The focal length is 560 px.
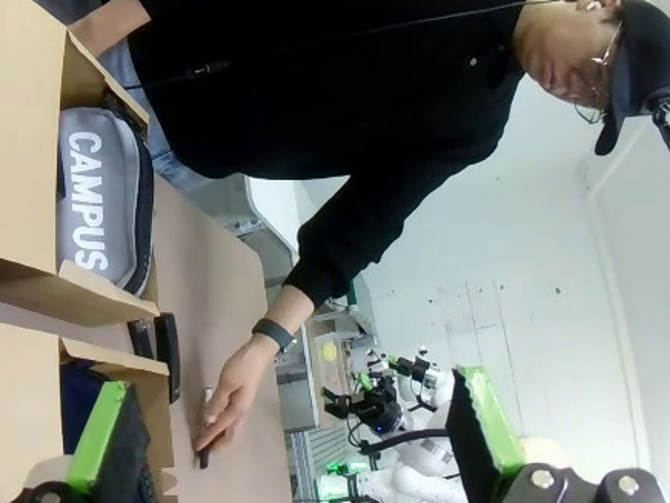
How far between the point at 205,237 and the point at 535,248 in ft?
10.05

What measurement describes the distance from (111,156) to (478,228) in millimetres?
3378

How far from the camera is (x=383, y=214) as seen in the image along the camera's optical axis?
35.29 inches

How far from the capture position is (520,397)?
3.28 m

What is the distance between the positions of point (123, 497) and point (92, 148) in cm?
45.5

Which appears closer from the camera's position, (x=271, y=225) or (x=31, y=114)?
(x=31, y=114)

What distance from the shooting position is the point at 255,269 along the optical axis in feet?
4.10

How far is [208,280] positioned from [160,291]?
0.641ft

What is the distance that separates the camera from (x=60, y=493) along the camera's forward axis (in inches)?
3.48

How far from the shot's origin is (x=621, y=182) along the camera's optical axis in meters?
3.24

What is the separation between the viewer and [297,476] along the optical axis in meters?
1.97

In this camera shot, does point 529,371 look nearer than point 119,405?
No

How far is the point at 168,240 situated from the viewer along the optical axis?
805mm

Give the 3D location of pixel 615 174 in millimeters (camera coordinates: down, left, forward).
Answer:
(-485, -1835, 3305)

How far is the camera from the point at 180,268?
82.7cm

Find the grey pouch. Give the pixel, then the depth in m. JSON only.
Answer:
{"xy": [97, 196], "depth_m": 0.489}

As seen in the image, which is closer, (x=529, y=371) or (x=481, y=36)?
(x=481, y=36)

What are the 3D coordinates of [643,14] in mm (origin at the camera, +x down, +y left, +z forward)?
(-304, -412, 610)
